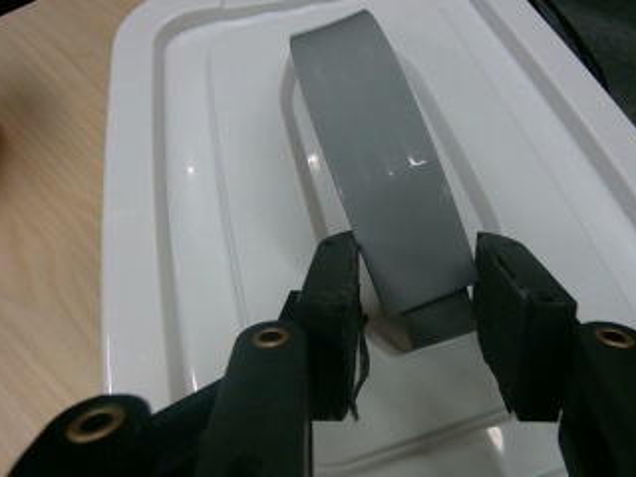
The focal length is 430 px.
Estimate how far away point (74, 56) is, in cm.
37.2
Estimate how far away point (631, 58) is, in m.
1.33
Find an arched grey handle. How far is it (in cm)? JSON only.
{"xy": [378, 150], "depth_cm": 11.0}
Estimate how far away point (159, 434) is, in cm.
6.2
